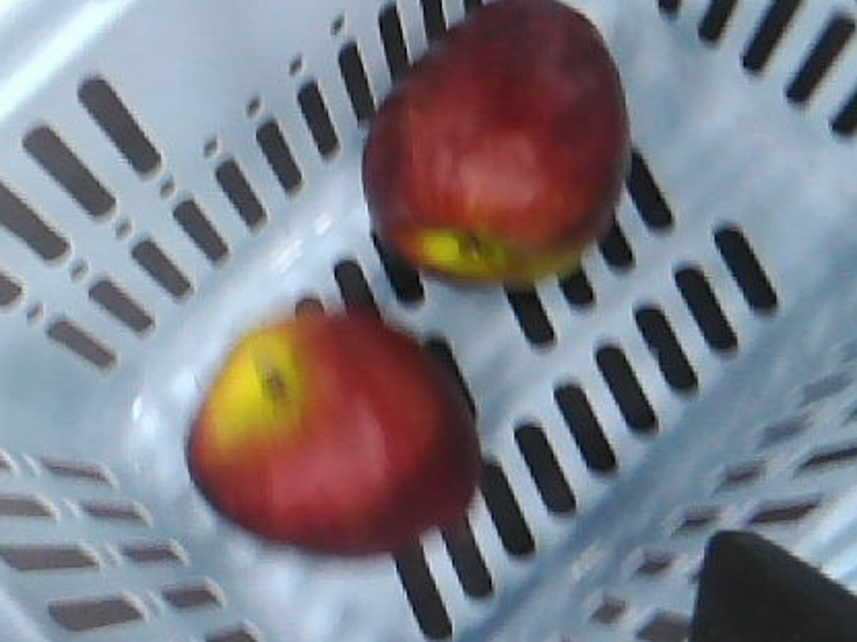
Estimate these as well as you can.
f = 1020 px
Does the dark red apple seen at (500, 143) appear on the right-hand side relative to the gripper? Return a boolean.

true

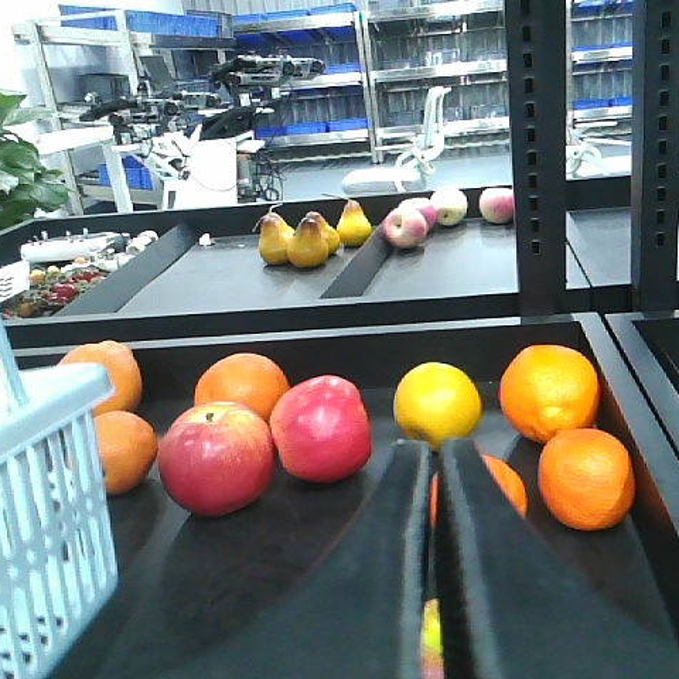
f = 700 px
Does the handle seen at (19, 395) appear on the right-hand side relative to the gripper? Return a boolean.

false

